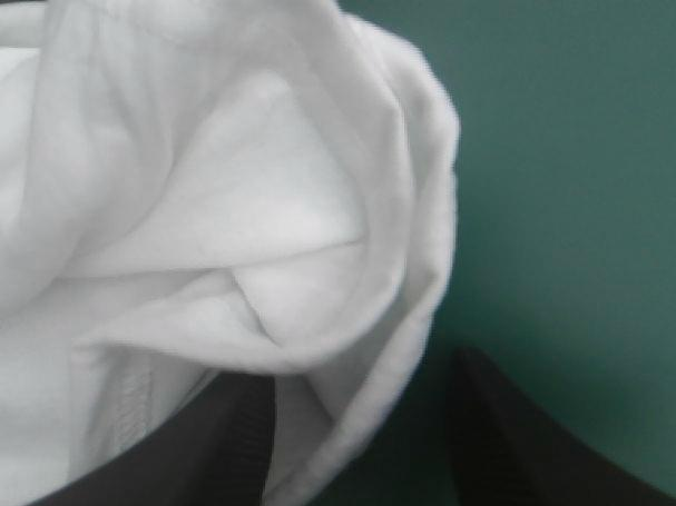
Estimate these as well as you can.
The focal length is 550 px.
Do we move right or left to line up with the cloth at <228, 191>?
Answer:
Left, I think.
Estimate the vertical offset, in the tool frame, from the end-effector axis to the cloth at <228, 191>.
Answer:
It's 4.4 cm up.
